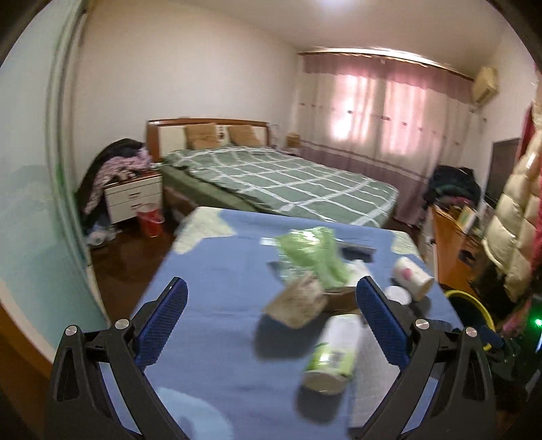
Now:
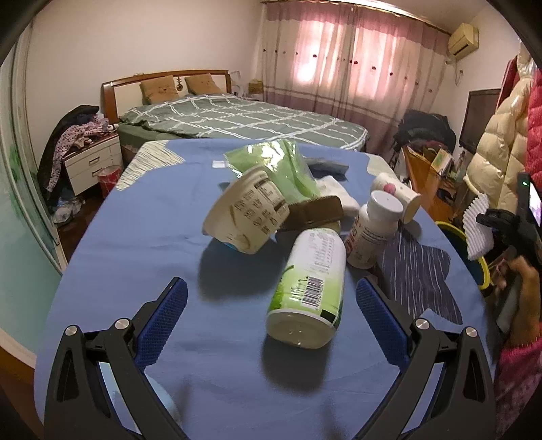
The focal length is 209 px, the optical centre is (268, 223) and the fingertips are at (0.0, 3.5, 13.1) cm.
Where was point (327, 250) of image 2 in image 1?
[349, 332]
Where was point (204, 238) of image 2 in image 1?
[258, 312]
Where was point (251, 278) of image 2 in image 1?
[293, 346]
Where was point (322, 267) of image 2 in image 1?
[345, 344]
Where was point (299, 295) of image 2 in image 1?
[327, 362]
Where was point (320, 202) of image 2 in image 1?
[348, 295]
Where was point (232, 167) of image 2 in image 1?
[279, 250]
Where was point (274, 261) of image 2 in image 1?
[310, 334]
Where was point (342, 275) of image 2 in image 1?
[359, 350]
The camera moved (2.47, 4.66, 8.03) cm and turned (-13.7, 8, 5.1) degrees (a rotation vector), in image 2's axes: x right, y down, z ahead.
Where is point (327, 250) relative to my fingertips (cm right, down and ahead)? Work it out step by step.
Same point in image 1: (349, 332)
Lens distortion: too large to triangulate
Depth ≈ 16.9 cm
Right of the camera ≈ 4.9 cm
Down from the camera ≈ 2.3 cm
From the fingertips = (right, down, depth) − fingertips = (4.9, 2.3, 16.9) − (0.0, 3.5, 13.1) = (4.9, -1.2, 3.8) cm
If I closed now, would that point be between the fingertips? no
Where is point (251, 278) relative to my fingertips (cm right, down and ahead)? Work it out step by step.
Same point in image 1: (293, 346)
Lens distortion: too large to triangulate
Depth ≈ 20.3 cm
Right of the camera ≈ -1.7 cm
Down from the camera ≈ 5.6 cm
From the fingertips = (right, down, depth) − fingertips = (-1.7, 5.6, 20.3) − (0.0, 3.5, 13.1) = (-1.7, 2.1, 7.2) cm
If I closed now, would that point be between the fingertips? no
